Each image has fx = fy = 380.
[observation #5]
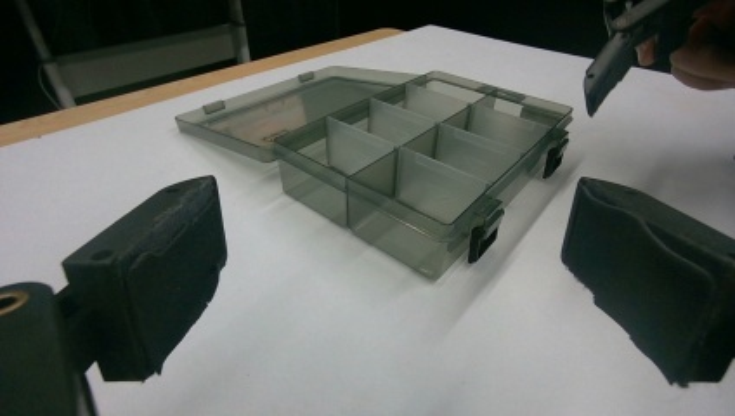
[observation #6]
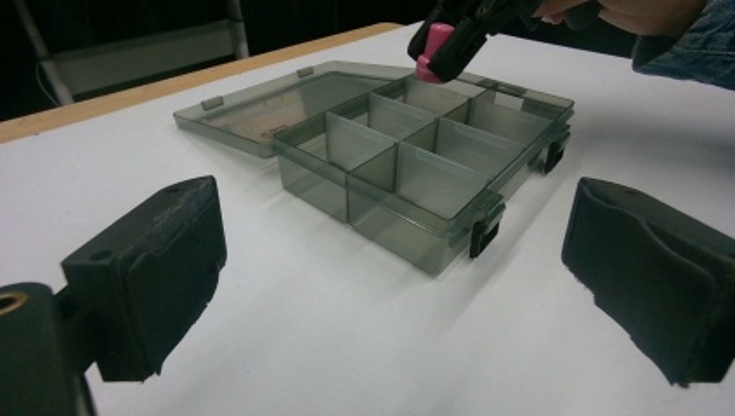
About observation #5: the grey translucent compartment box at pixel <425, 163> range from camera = 22.9 centimeters.
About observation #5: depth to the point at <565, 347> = 17.7 centimeters.
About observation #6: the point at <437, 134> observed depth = 26.9 centimeters.
